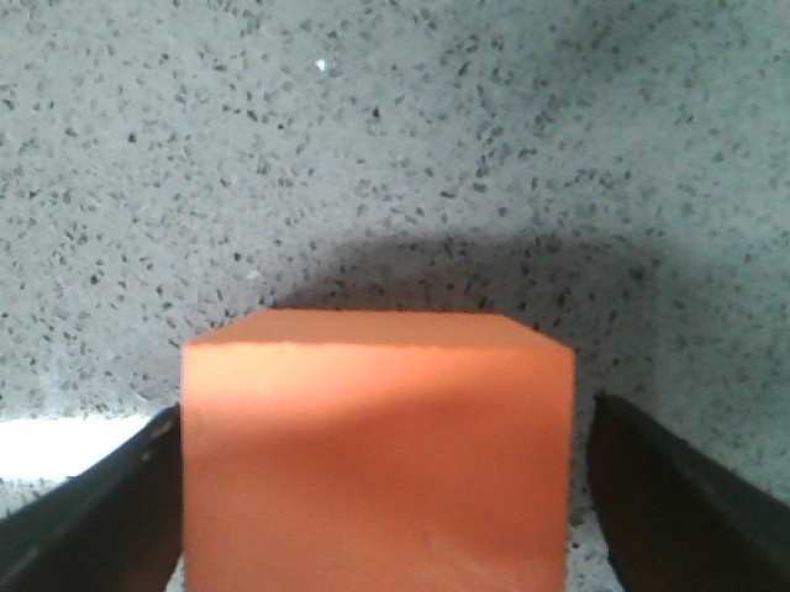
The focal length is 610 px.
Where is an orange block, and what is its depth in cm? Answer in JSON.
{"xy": [372, 450], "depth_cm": 9.2}
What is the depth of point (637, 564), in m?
0.10
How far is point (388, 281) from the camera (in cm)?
15.3
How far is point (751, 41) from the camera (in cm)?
15.4
